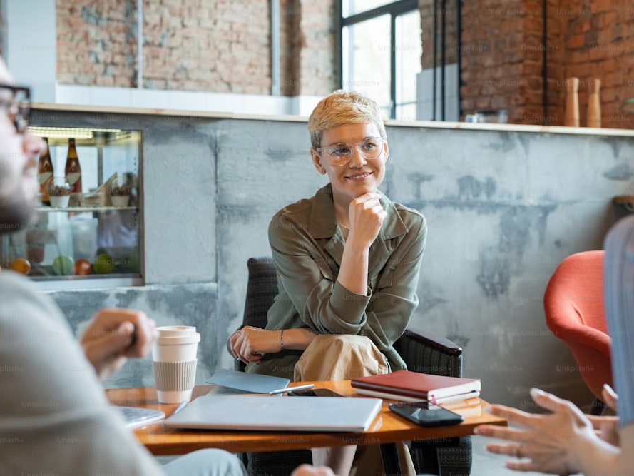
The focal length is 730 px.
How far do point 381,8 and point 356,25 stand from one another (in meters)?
0.48

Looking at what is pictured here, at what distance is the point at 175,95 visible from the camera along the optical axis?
724 centimetres

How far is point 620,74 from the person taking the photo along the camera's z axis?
4.36m

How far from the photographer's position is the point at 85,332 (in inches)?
43.1

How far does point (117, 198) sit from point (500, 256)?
185cm

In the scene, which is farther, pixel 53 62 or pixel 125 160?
pixel 53 62

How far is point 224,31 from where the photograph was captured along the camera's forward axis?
7.56 metres

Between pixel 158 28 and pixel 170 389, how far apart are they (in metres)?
6.38

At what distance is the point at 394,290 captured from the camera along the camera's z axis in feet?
6.84

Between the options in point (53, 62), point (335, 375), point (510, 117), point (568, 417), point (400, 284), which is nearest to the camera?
point (568, 417)

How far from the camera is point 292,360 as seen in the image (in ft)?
6.75

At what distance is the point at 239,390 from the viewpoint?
1503mm

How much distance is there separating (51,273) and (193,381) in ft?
4.96

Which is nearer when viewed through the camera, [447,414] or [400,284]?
[447,414]

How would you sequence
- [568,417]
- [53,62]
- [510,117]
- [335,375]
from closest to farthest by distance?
[568,417], [335,375], [510,117], [53,62]

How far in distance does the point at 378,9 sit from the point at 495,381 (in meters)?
5.00

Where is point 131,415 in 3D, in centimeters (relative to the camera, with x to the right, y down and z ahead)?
(-34, 32, 133)

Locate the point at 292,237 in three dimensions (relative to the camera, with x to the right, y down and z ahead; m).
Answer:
(-0.07, 0.00, 2.14)

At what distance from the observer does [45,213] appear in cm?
279

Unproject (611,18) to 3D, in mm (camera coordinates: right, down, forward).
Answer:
(1782, -1324, 4412)

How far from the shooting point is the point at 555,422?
104cm

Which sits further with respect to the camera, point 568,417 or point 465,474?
point 465,474

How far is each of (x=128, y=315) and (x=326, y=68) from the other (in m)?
7.20
